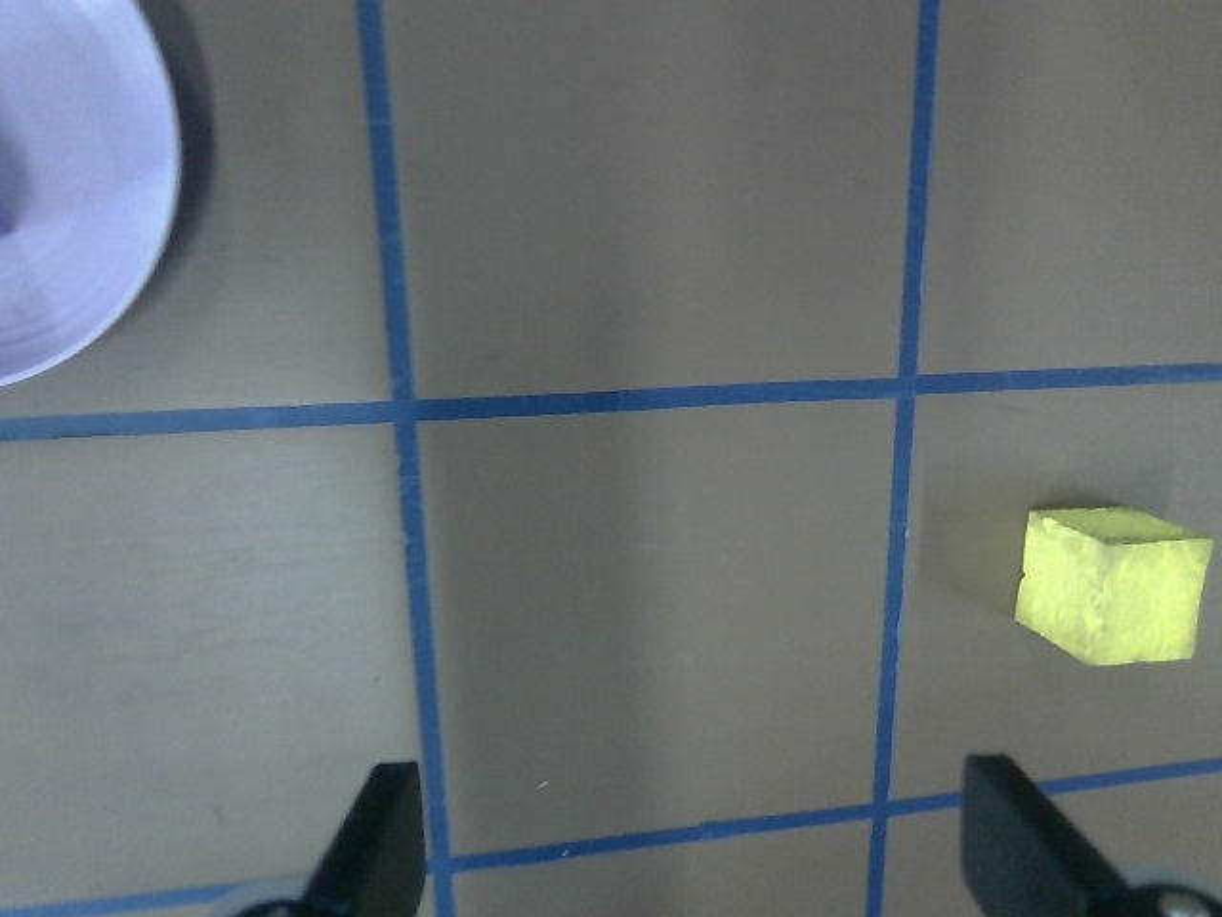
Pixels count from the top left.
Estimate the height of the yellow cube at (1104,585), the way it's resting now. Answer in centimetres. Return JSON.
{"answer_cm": 5.9}
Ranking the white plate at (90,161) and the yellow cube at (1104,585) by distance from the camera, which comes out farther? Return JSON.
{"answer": "yellow cube"}
